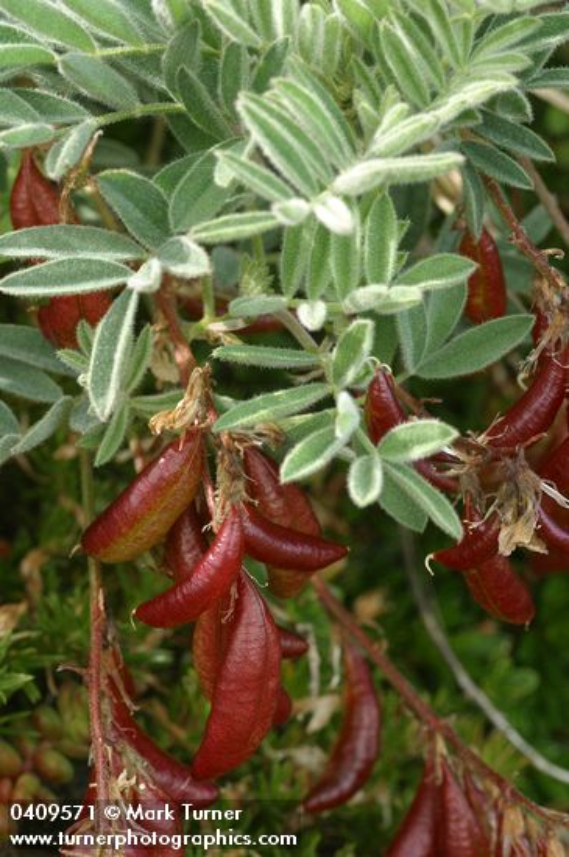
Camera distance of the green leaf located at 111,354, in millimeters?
It's about 246 mm away.
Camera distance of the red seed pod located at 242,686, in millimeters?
It's about 245 mm away.
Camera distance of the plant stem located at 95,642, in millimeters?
It's about 265 mm away.
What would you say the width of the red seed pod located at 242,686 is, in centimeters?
Best guess: 0.8 cm.
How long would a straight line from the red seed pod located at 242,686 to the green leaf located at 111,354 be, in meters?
Straight line: 0.045 m.
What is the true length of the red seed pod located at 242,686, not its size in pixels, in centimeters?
Probably 2.4 cm.
